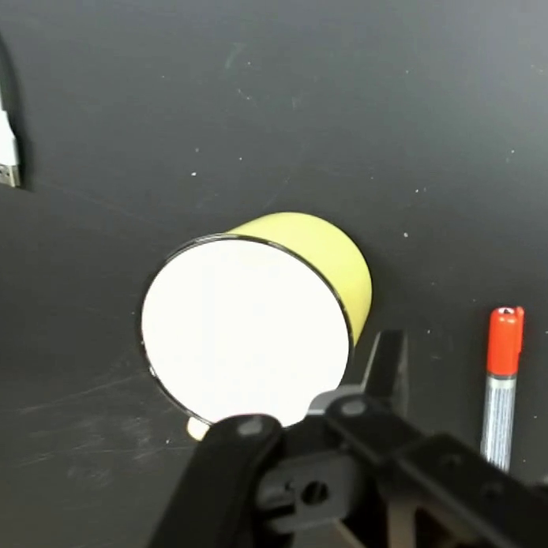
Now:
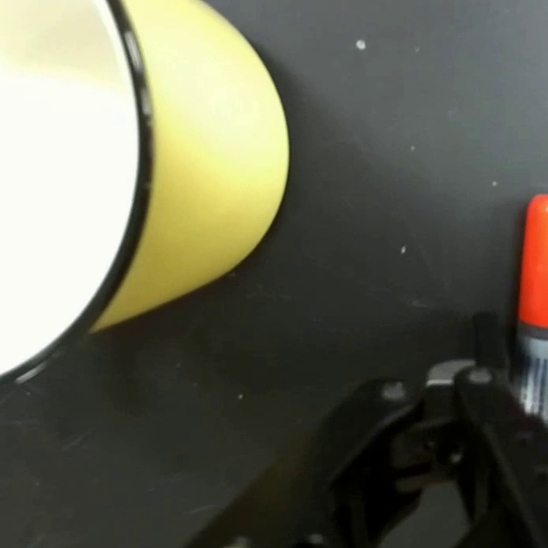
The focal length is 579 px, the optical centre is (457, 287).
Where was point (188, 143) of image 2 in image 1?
[355, 333]
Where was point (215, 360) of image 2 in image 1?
hidden
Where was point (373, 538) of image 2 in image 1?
on the gripper
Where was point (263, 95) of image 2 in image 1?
[363, 273]
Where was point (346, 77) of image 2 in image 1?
[398, 250]
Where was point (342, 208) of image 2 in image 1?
[397, 311]
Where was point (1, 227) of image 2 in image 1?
[297, 373]
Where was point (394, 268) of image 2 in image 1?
[424, 340]
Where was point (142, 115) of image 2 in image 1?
[350, 339]
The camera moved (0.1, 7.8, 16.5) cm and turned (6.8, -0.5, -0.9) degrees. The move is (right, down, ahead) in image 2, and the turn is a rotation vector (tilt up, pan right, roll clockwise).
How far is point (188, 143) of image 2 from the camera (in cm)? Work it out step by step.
Match in image 1: (355, 333)
Lens distortion: small
Corrected for the turn = (355, 333) rotated by (-6.8, 0.5, 0.9) degrees = (357, 401)
Parallax in y = 401 - 143 = 258 px
Pixels from centre = 401 - 287 = 114 px
Depth = (focal length × move down - pixels from centre × move ahead) / parallax = (579 × 7.8 - 114 × 16.5) / 258 = (4516.2 - 1881) / 258 = 2635.2 / 258 = 10.2 cm
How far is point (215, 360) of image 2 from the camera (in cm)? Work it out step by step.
Match in image 1: hidden, so can't triangulate
Depth by eye ≈ 18.7 cm
